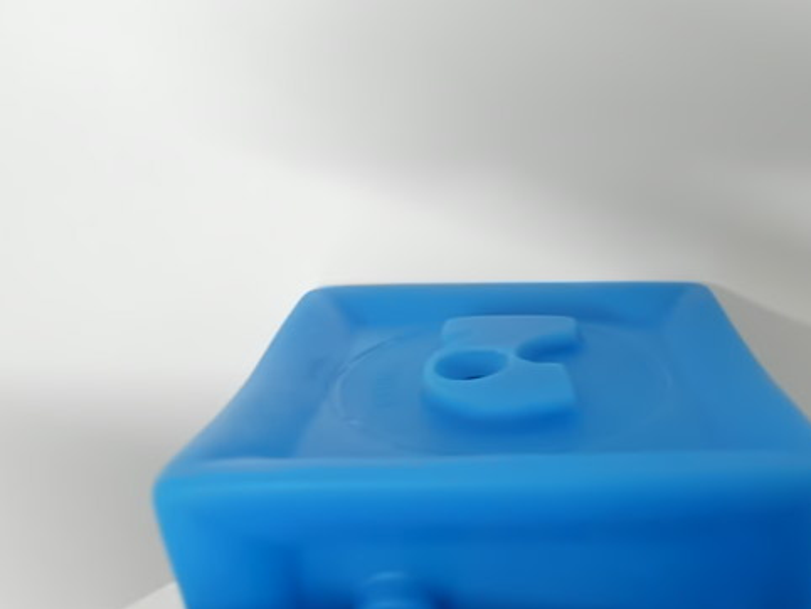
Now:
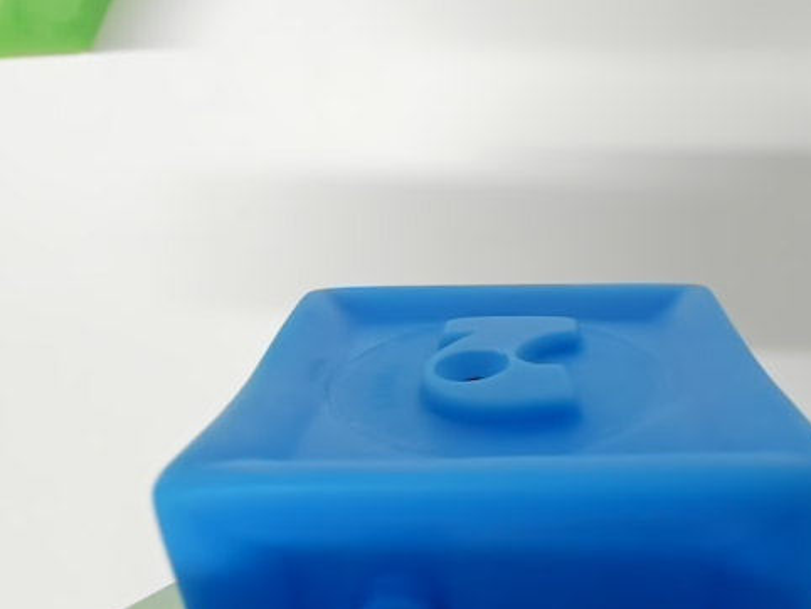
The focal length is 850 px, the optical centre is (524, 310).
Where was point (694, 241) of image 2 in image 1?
[499, 1]
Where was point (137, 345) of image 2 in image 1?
out of view
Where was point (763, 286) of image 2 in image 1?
[624, 158]
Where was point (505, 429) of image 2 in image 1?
moved
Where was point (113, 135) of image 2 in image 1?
out of view
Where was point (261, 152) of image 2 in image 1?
out of view
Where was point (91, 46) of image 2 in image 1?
out of view
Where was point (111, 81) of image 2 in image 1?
out of view
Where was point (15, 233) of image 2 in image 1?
out of view
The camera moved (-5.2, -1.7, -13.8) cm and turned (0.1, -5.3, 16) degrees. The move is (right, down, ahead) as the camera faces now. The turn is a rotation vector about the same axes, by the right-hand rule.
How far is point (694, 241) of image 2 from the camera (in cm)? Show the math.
Same point in image 1: (499, 1)
Lens distortion: small
With the camera's turn undone = (499, 1) rotated by (-0.1, 5.3, -16) degrees = (493, 12)
Disparity in y = 12 - 241 = -229 px
Pixels from centre = 12 - 310 = -298 px
Depth = (focal length * move down - pixels from centre * move ahead) / disparity = (850 * (-1.7) - (-298) * (-13.8)) / (-229) = (-1445 - 4112.4) / (-229) = -5557.4 / (-229) = 24.3 cm
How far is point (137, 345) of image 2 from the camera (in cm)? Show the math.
Same point in image 1: out of view, so can't triangulate
Estimated depth: about 25.1 cm
